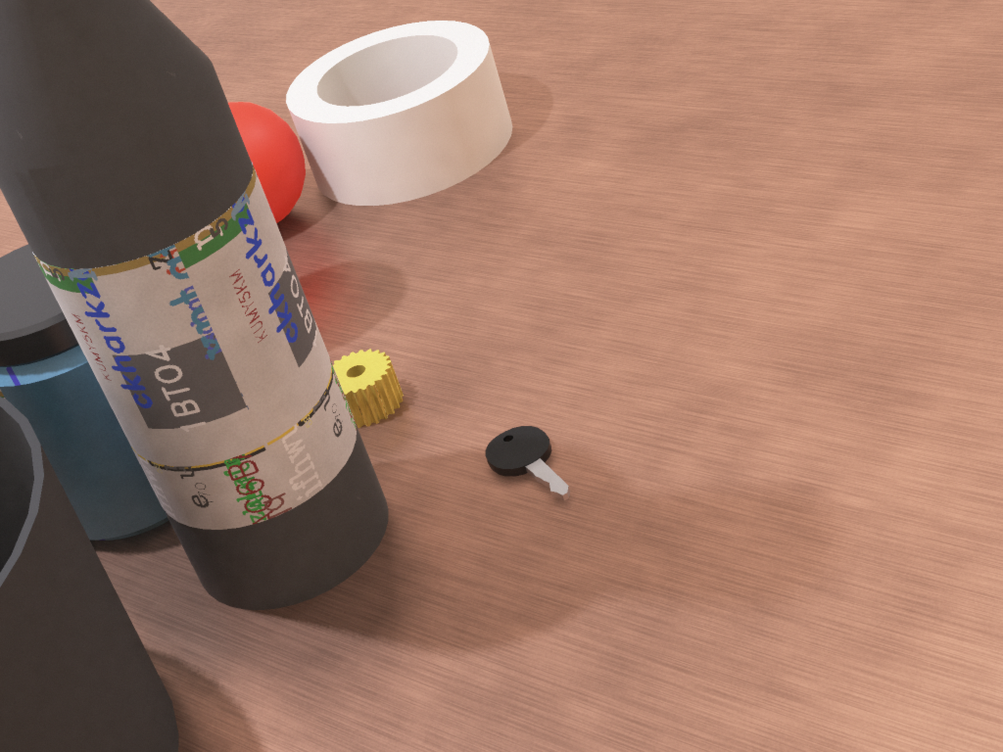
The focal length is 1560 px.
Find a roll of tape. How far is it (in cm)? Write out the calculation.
Pixel: (405, 128)
Opposite edges: (303, 146), (500, 80)
Size in the image = √((500 − 303)² + (146 − 80)²) = 208 px
Physical size ≈ 10.6 cm
Depth = focal length × physical size ÷ size in the image = 1560 × 10.6 ÷ 208 = 79.5 cm
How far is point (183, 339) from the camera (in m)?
0.496
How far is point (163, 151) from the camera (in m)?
0.466
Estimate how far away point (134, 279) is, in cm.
48.1
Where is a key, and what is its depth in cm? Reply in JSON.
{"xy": [525, 457], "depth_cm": 59.0}
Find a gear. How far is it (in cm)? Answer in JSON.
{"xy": [369, 386], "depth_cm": 63.1}
